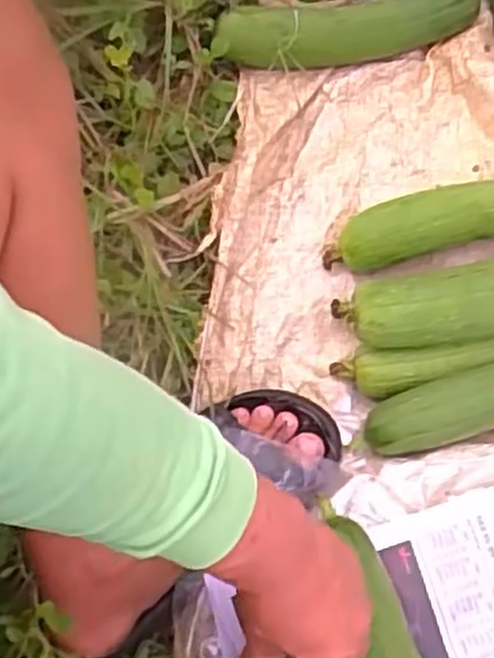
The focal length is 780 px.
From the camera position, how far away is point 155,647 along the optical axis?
62.0cm

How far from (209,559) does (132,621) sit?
0.222 metres

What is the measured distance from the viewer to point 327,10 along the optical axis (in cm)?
79.0

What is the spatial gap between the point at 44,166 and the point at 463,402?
39.1 centimetres

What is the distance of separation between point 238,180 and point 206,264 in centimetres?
8.0

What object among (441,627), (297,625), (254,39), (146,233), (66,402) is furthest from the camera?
(254,39)

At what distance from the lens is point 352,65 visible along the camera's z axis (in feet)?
2.629

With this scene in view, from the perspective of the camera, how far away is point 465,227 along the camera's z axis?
2.234ft

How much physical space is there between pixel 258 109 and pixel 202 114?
0.056m

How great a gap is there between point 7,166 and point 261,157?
42.2 cm

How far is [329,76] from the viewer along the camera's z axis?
31.41 inches

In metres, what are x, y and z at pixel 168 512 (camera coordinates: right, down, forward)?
(-0.036, 0.087, 0.375)

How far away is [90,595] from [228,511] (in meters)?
0.207

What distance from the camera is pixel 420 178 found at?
75.7 cm

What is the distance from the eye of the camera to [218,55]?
0.754 meters

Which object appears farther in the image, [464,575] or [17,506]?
[464,575]

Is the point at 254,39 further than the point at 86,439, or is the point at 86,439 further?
the point at 254,39

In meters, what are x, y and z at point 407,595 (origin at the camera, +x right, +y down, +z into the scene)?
(0.125, 0.208, 0.596)

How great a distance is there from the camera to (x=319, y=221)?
742 millimetres

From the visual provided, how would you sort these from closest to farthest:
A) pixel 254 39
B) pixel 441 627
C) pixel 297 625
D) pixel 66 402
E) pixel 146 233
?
pixel 66 402
pixel 297 625
pixel 441 627
pixel 146 233
pixel 254 39

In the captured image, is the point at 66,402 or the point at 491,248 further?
the point at 491,248

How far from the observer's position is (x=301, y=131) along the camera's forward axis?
78.8cm

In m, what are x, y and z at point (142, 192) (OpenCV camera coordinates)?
(-0.088, -0.118, 0.693)
